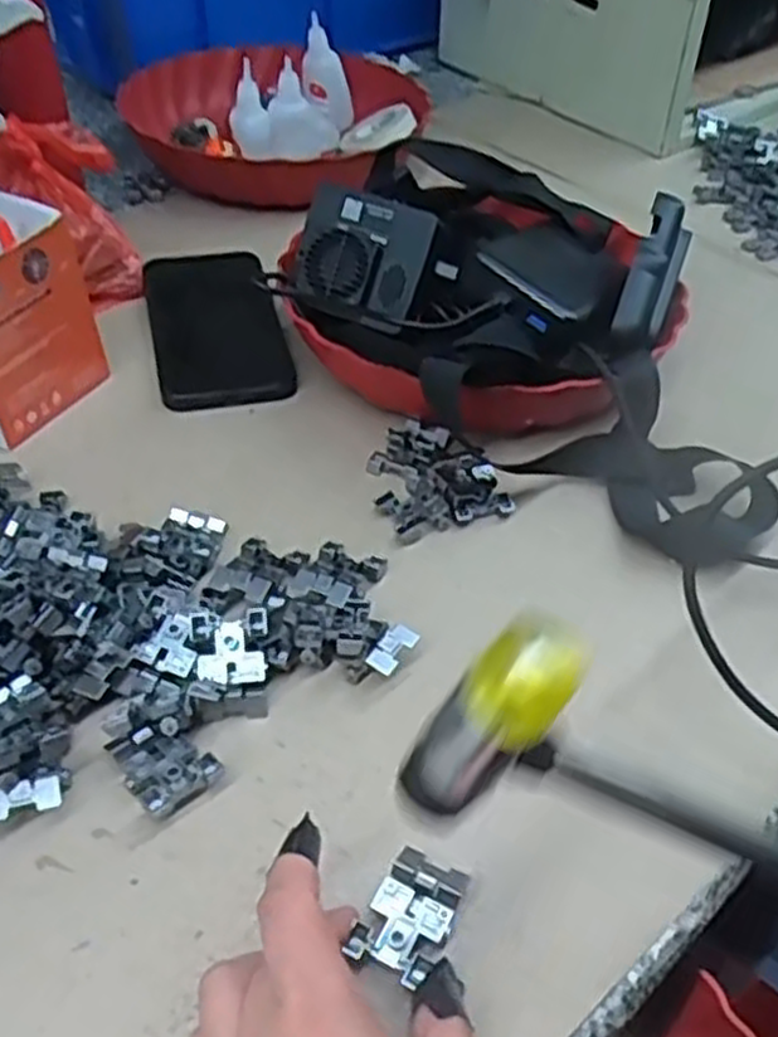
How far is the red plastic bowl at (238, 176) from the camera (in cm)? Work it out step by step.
Endpoints: (116, 105), (431, 105)
True span ≈ 26.6 cm
Apparent span = 431 − 116 = 315 px
Focal length ≈ 940 px
Distance = focal length × true span ÷ apparent span = 940 × 26.6 ÷ 315 = 79.4 cm
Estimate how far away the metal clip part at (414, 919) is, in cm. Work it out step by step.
Endpoints: (413, 848), (356, 968)
True span ≈ 4.7 cm
Apparent span = √((413 − 356)² + (968 − 848)²) = 133 px
Distance = focal length × true span ÷ apparent span = 940 × 4.7 ÷ 133 = 33.2 cm
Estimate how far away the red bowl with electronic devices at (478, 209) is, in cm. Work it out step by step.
Endpoints: (296, 234), (608, 408)
True span ≈ 21.7 cm
Apparent span = √((608 − 296)² + (408 − 234)²) = 357 px
Distance = focal length × true span ÷ apparent span = 940 × 21.7 ÷ 357 = 57.1 cm
